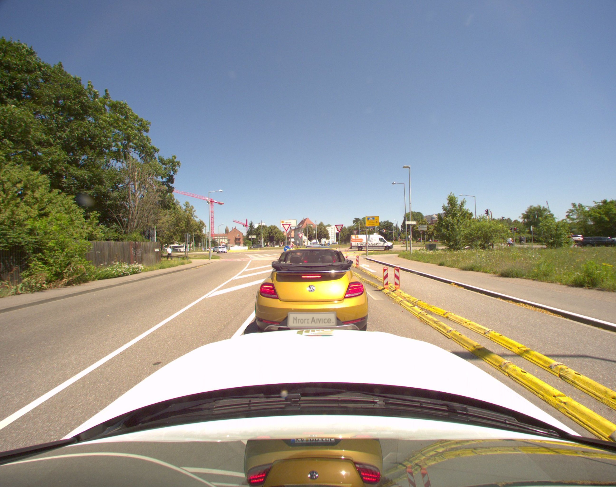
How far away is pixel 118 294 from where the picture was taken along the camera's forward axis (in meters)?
8.34

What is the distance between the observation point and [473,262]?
10.6 meters

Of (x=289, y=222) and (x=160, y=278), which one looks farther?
(x=289, y=222)

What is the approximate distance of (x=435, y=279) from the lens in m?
9.30

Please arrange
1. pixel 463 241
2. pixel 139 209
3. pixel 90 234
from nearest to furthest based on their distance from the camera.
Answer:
1. pixel 90 234
2. pixel 139 209
3. pixel 463 241

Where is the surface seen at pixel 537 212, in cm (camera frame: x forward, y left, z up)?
(7343, -7174, 940)

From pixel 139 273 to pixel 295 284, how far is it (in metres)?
15.6

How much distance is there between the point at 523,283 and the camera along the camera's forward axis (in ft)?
24.0

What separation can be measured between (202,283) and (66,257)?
600cm

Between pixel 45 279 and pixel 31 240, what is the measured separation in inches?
67.3

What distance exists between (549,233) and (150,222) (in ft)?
120

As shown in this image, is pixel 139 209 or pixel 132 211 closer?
pixel 132 211

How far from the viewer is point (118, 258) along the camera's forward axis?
1413 cm

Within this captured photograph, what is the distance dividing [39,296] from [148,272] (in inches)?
279

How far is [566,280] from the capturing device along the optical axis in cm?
685

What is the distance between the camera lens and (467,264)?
35.2ft

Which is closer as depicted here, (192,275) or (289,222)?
(192,275)

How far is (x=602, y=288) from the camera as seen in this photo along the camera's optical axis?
5.93 meters

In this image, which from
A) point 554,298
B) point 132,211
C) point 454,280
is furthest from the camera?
point 132,211

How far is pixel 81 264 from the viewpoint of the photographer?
10.3m

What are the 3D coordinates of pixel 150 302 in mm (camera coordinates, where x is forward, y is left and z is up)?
(6738, 4737, -1744)

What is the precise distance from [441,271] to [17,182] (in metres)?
20.4

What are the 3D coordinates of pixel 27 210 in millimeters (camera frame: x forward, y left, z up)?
(11699, 14463, 1579)
